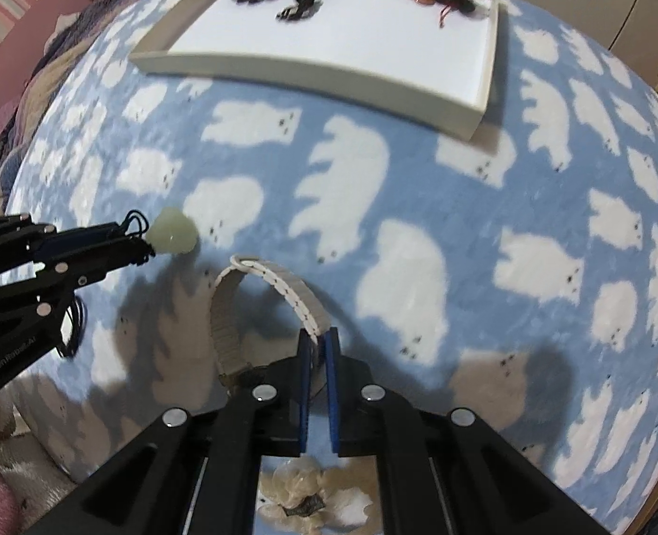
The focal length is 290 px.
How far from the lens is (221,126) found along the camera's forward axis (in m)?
0.194

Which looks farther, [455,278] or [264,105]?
[264,105]

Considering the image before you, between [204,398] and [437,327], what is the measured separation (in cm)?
15.2

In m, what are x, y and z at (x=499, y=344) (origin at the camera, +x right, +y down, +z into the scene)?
(0.102, 0.047, 0.149)

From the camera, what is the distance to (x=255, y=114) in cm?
19.1

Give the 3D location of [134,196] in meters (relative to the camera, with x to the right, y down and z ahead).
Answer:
(-0.159, -0.058, 0.196)

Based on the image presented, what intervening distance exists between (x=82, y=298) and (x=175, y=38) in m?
0.298

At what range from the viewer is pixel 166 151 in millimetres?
198

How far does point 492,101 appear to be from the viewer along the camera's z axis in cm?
17.0

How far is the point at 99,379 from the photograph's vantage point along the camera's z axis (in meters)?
0.178

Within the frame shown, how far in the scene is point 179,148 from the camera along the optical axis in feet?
0.644

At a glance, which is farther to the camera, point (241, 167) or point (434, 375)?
point (241, 167)

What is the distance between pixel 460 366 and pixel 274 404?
0.122m

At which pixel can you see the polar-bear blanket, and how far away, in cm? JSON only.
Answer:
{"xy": [410, 214], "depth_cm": 16.7}

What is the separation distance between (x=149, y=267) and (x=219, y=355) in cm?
9.3

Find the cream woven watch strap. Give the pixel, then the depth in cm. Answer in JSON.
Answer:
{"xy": [290, 295], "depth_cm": 13.0}

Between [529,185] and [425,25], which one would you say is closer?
[529,185]

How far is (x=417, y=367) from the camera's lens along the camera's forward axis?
15.4cm

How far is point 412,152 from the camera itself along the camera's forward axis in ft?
0.564
